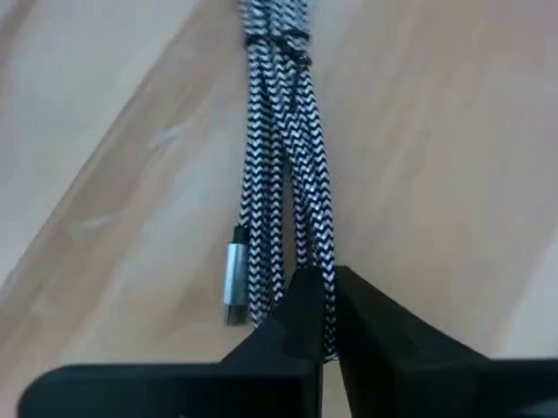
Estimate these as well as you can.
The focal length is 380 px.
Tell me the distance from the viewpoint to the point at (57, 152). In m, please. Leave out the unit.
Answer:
0.118
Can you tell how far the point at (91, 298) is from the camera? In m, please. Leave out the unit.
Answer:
0.115
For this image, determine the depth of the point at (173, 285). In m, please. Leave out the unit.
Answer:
0.116
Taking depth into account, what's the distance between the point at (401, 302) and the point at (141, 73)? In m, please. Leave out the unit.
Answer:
0.111
